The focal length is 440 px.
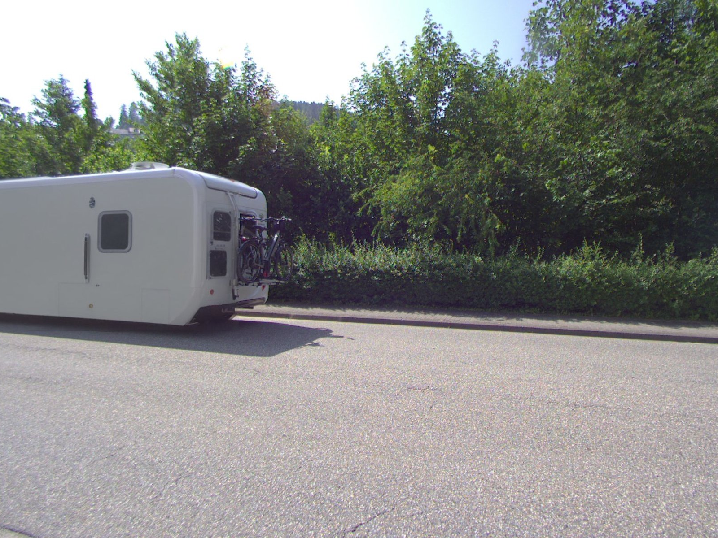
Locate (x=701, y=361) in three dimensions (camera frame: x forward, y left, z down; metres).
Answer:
(5.66, -4.43, 1.15)

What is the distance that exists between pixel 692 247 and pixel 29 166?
21.3 metres

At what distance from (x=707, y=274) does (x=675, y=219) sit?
318 centimetres

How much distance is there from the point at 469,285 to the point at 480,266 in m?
0.51

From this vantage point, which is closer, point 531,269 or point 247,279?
point 247,279

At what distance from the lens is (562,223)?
11.8 meters

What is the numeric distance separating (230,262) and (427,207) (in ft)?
20.4

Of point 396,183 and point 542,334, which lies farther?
point 396,183

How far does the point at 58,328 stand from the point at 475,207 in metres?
9.03

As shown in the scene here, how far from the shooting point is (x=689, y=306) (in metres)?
8.71

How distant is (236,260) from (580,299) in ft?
22.7

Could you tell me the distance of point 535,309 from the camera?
9.53 metres

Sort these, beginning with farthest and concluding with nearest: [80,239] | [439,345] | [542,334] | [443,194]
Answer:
1. [443,194]
2. [80,239]
3. [542,334]
4. [439,345]

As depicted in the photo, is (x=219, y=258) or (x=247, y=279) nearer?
(x=219, y=258)

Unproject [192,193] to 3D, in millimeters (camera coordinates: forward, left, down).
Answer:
(7201, 2699, -1177)

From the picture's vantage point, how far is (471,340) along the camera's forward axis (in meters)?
6.98

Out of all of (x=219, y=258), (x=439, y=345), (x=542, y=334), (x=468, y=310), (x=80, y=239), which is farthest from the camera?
(x=468, y=310)

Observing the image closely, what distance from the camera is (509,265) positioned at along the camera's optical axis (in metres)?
9.80

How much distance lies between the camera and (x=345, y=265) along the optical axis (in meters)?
10.9

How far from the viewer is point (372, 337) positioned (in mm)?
7251

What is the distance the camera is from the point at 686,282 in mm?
8532

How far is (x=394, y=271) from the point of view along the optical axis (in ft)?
34.2

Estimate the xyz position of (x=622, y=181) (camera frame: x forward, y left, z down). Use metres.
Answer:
(10.61, -6.36, -2.02)
